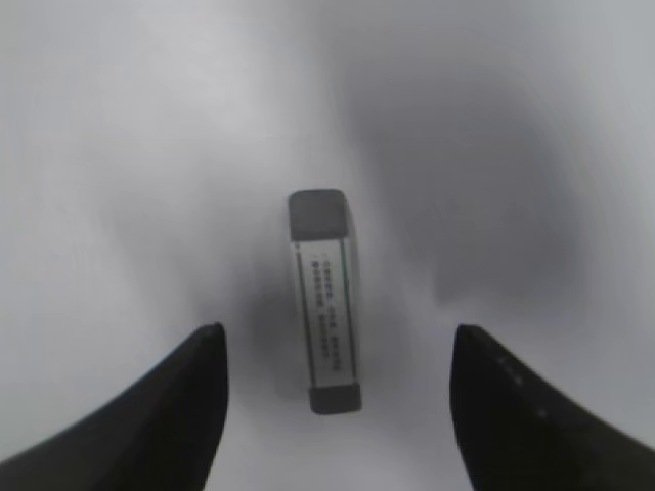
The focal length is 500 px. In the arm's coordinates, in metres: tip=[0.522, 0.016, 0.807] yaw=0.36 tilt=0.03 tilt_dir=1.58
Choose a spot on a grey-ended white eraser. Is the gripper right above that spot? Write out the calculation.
Grey-ended white eraser: at (319, 214)
Where the gripper would land: (335, 316)
Offset right in the image ≈ -0.004 m
Offset up in the image ≈ 0.028 m
Image right, in the arm's axes = (cos(yaw), sin(yaw)) = (cos(0.36), sin(0.36)) = (0.936, 0.352)
Image up, in the arm's axes = (-sin(yaw), cos(yaw)) = (-0.352, 0.936)
Move = offset right × image right + offset up × image up = -0.004 × (0.936, 0.352) + 0.028 × (-0.352, 0.936) = (-0.014, 0.025) m
Target = tip + move = (0.522, 0.016) + (-0.014, 0.025) = (0.508, 0.041) m
Length of the move = √((-0.014)² + 0.025²) = 0.029 m
Lined up (within 0.02 m)? 0.029 ≥ 0.02, so no
